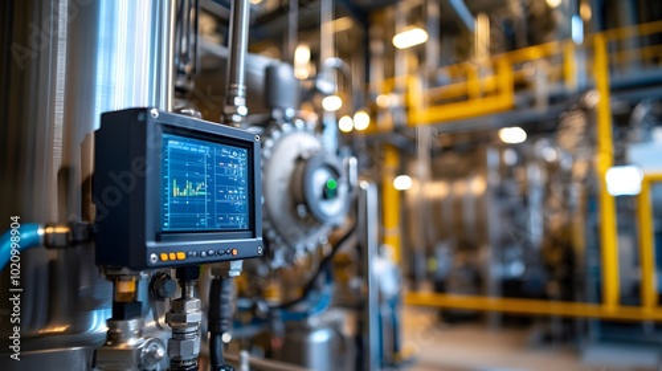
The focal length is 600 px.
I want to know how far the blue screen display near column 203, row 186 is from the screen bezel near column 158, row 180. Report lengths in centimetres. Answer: approx. 9.4 cm
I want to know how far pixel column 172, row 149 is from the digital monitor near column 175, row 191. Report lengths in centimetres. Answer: approx. 6.0 cm
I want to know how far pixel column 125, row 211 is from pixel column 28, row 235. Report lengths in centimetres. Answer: approx. 14.0 cm
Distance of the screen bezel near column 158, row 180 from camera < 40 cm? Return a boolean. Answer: false
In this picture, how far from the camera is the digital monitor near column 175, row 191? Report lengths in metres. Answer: approx. 0.860 m
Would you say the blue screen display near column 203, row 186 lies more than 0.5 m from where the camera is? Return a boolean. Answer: true
